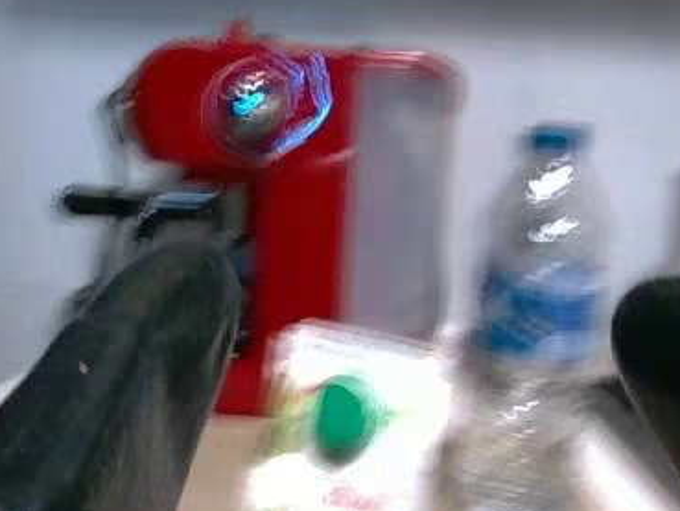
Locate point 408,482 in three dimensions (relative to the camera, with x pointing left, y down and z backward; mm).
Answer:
(-26, 86, -283)

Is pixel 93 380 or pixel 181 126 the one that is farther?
pixel 181 126

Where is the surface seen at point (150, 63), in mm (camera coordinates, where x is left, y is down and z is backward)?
(140, -141, -545)

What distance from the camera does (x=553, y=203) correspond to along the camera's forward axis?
0.357 m

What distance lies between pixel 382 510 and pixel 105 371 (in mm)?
233

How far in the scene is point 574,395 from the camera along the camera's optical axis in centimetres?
37.7

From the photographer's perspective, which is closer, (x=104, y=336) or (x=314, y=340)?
(x=104, y=336)

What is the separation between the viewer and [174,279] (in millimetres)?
83

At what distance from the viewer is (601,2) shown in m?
0.790

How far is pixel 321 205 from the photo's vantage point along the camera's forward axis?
1.802ft

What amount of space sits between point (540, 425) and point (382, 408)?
0.118 metres

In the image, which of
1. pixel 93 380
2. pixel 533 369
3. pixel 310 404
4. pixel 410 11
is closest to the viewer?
pixel 93 380

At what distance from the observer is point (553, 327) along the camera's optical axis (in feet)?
1.171

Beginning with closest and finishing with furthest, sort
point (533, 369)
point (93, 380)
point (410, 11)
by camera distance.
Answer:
point (93, 380) < point (533, 369) < point (410, 11)

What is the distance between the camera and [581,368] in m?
0.374

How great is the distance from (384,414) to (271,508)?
2.17 inches

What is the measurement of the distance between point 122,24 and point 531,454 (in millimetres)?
658

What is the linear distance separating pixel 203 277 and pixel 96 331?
0.020 meters

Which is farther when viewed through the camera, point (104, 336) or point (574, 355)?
point (574, 355)

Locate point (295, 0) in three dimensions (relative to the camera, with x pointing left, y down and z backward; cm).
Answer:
(5.0, -28.3, -81.9)

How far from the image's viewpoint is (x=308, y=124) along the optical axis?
542 mm

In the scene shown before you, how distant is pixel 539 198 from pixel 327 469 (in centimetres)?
16.7

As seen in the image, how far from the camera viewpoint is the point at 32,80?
2.647 feet
